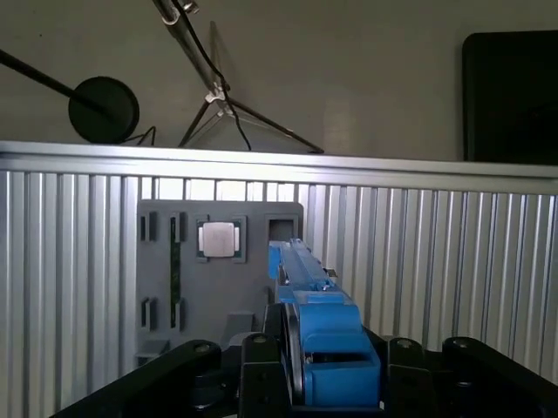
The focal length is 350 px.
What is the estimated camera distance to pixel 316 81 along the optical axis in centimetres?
124.8

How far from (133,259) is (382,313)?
0.329m

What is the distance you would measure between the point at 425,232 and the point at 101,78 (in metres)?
1.245

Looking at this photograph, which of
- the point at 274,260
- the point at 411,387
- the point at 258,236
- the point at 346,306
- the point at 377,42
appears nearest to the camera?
the point at 411,387

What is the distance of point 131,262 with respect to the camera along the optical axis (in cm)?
44.0

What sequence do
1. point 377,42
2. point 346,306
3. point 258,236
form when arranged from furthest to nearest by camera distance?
point 377,42 > point 258,236 > point 346,306

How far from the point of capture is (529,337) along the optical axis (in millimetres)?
463

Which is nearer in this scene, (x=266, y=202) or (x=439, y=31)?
(x=266, y=202)

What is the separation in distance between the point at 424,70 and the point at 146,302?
126.5 cm

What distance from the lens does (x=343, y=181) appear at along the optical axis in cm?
44.3

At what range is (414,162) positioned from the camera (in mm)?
445

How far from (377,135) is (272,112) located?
39.5 centimetres

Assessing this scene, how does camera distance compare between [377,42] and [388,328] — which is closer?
[388,328]

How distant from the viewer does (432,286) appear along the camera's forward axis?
1.484 feet

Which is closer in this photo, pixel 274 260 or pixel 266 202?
pixel 274 260

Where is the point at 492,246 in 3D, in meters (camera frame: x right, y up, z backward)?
(0.286, -0.043, -0.458)

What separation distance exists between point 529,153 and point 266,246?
122.0 centimetres

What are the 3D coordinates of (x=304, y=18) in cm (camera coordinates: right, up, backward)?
(9.6, 70.7, -124.0)

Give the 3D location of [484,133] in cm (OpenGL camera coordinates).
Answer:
(72.5, 28.3, -120.4)

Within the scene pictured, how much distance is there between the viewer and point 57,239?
438mm

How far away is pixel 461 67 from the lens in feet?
4.134

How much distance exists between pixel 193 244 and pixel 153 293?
3.21 inches

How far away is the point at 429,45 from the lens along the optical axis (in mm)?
1257
